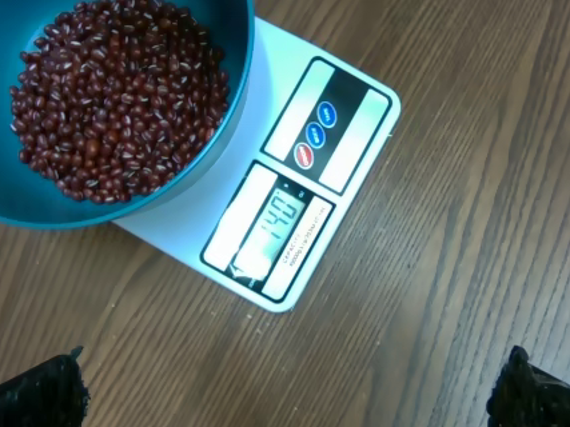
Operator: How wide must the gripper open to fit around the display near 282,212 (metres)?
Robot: 0.019
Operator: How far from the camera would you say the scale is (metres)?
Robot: 0.254
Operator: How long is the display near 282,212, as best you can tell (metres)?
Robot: 0.054
